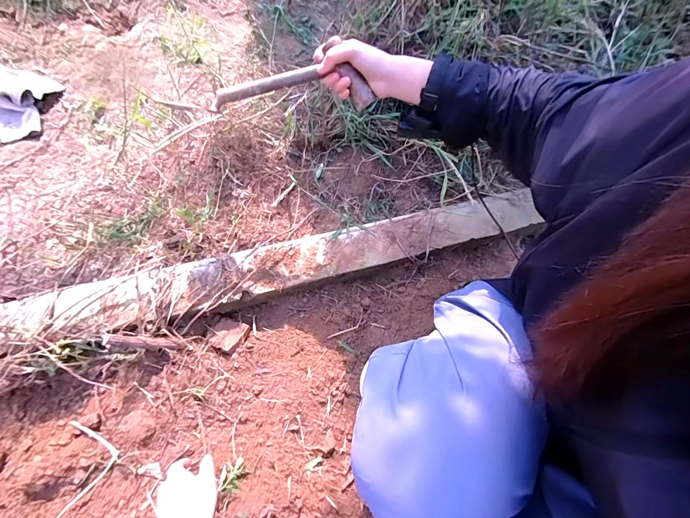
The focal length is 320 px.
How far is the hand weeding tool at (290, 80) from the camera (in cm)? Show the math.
Opposite edges: (215, 93), (374, 93)
Real size across the line of sight ≈ 22.8 cm
Apparent size = 374 - 215 = 159 px
Distance from the camera = focal length · real size / apparent size = 320 · 22.8 / 159 = 45.9 cm
